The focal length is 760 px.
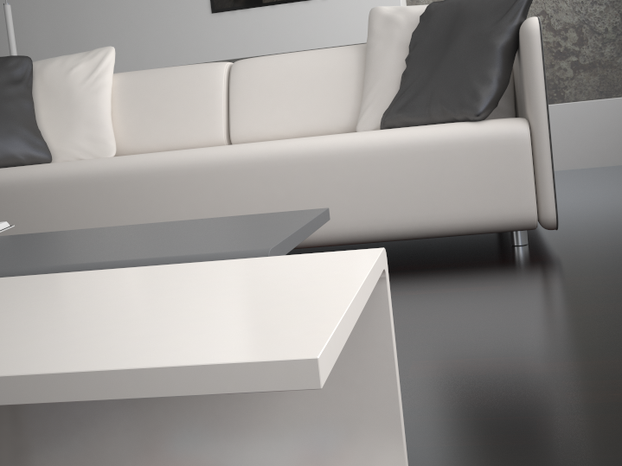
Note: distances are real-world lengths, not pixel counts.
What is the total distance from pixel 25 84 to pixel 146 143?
495mm

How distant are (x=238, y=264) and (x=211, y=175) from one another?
1672 millimetres

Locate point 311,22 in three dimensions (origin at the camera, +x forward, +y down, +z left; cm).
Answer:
(455, -128, 0)

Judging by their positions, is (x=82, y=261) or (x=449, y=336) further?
(x=449, y=336)

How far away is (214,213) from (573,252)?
1041mm

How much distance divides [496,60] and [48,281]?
176cm

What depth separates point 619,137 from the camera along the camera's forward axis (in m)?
4.23

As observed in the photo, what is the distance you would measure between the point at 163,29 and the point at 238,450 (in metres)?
4.43

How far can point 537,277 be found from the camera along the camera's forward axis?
182 centimetres

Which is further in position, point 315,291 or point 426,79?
point 426,79

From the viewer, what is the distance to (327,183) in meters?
2.22

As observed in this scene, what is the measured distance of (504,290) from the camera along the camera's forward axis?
174cm

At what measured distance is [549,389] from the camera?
1.12 m

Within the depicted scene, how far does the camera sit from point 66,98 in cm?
290

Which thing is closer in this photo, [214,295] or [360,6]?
[214,295]

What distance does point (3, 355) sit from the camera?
443 millimetres

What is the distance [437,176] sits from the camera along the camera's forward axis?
2.15m

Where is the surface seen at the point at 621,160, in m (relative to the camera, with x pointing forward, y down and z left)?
(4.25, -0.41, -1.78)

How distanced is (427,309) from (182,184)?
97 centimetres

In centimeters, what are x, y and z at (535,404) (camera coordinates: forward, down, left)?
(108, 24, -32)

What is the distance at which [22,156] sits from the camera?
2.74 m

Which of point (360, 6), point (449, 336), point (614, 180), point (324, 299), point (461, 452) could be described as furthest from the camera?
point (360, 6)

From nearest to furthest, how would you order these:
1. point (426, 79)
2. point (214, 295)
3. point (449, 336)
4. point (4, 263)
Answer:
1. point (214, 295)
2. point (4, 263)
3. point (449, 336)
4. point (426, 79)
